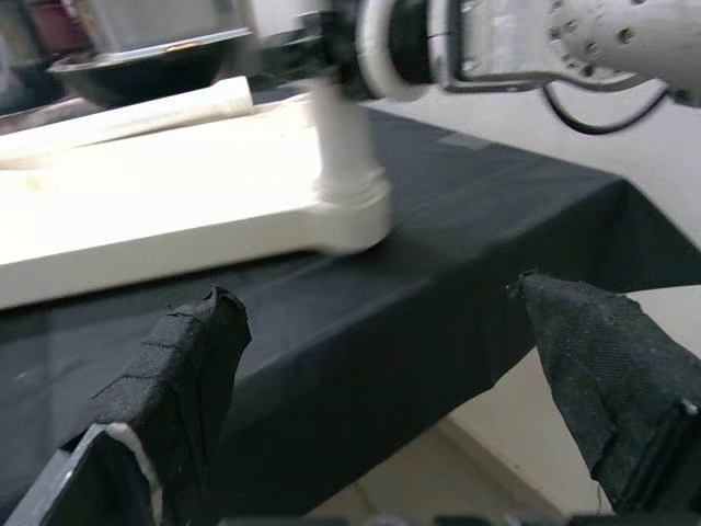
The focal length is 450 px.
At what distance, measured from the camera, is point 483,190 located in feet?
1.316

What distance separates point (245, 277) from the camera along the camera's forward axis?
32.4 cm

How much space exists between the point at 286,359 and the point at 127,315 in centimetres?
12.9

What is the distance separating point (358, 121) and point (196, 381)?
24.3cm

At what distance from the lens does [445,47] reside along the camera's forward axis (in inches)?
8.35

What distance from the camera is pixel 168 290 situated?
321 mm

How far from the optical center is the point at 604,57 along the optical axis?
0.608ft

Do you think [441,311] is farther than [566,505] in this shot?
No

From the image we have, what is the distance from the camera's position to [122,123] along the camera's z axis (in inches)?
20.94

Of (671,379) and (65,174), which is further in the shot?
(65,174)

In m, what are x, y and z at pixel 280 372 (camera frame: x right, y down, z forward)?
(-0.040, 0.059, 0.251)

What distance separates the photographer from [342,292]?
29.8 centimetres

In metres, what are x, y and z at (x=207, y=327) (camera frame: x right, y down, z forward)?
(-0.028, 0.011, 0.085)

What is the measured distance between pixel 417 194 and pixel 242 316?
0.328 m

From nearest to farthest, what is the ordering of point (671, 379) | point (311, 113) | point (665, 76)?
point (671, 379) → point (665, 76) → point (311, 113)

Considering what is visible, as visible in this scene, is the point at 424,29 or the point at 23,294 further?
the point at 23,294

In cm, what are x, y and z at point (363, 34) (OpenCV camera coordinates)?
(0.6, -12.3, 22.9)

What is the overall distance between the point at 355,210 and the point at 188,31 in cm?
80.5

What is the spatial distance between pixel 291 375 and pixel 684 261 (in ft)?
1.174

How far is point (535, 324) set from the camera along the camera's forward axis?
0.100m

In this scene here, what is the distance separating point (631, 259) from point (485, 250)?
6.93 inches

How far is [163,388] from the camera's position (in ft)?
0.225

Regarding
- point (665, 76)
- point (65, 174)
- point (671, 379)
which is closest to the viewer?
point (671, 379)
